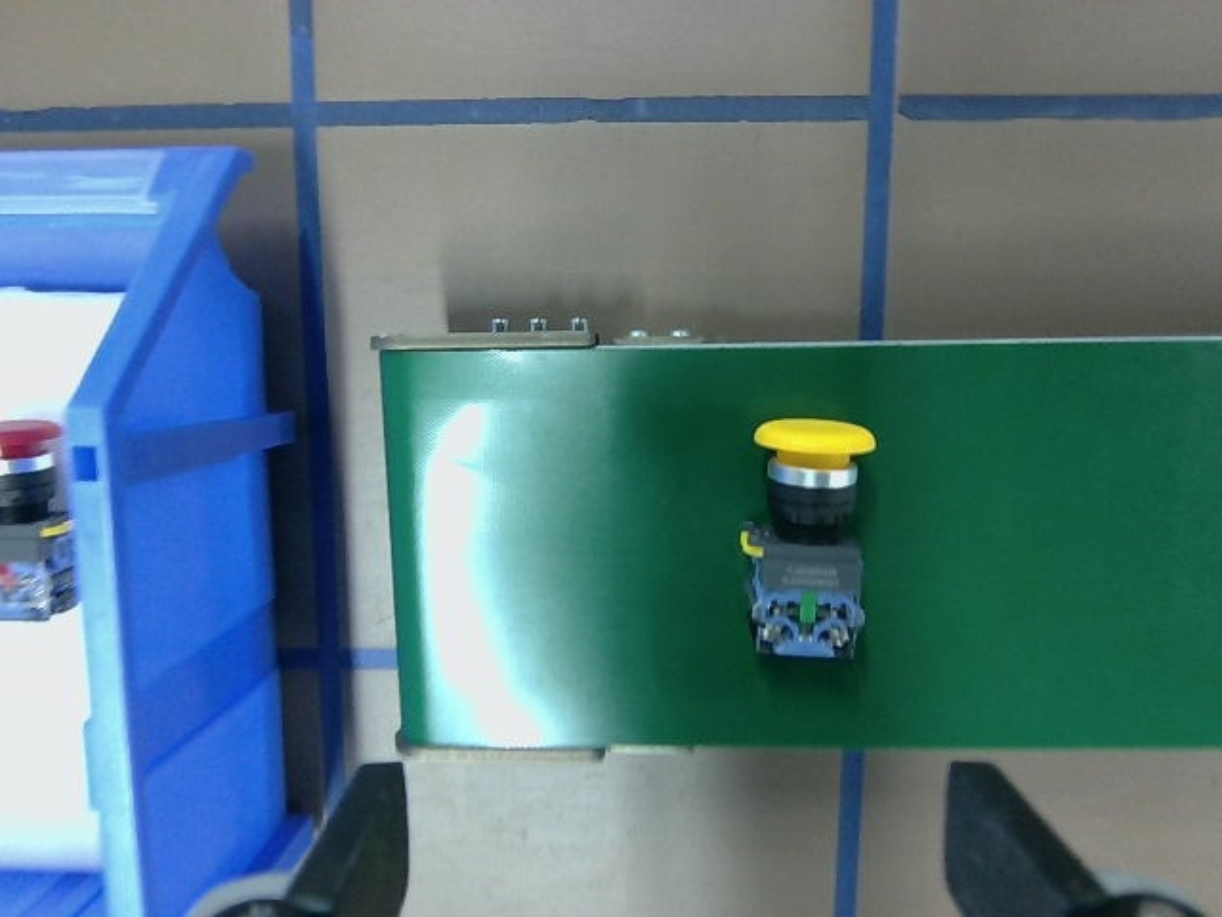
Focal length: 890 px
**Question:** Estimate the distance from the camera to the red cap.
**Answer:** The estimated depth of the red cap from the camera is 34.0 centimetres.

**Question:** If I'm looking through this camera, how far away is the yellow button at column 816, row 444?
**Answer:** The z-distance from the camera to the yellow button at column 816, row 444 is 30.3 centimetres.

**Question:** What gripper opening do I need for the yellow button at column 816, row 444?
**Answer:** The real width of the yellow button at column 816, row 444 is roughly 1.7 centimetres.

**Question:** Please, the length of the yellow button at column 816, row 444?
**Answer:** The actual length of the yellow button at column 816, row 444 is close to 4.0 centimetres.

